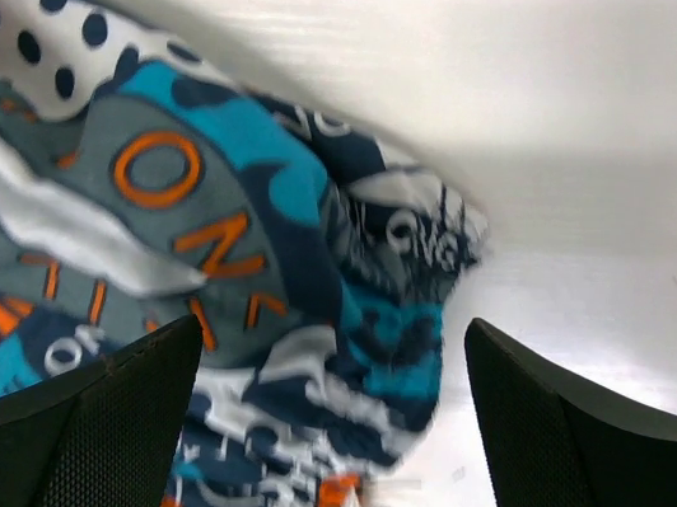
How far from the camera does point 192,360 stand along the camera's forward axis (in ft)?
0.48

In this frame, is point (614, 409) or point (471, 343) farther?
point (471, 343)

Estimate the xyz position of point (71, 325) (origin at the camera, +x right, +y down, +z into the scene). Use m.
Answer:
(-0.096, 0.026, 0.179)

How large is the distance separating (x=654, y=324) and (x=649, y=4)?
113mm

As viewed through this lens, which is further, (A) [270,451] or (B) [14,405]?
(A) [270,451]

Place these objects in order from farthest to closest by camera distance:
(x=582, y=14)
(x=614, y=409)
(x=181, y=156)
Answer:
(x=582, y=14)
(x=181, y=156)
(x=614, y=409)

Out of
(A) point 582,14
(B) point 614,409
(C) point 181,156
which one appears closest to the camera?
(B) point 614,409

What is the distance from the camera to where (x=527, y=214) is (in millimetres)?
183

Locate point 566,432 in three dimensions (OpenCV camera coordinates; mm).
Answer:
(37, 29, 79)

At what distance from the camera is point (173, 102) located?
0.14 metres

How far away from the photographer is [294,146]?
14.7cm

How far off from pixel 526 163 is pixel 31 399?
6.50 inches

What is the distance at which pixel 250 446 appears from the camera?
0.18 metres

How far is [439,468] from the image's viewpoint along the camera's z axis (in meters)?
0.21

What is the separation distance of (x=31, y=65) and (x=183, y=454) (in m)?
0.15

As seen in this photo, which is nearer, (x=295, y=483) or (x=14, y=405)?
(x=14, y=405)

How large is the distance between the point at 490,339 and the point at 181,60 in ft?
0.39

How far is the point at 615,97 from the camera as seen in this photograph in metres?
0.17

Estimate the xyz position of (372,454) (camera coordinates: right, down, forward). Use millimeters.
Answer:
(12, 73, 177)

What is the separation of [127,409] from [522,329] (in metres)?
0.14

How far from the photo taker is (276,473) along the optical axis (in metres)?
0.19

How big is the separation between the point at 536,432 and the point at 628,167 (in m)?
0.12

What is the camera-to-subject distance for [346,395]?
174 mm
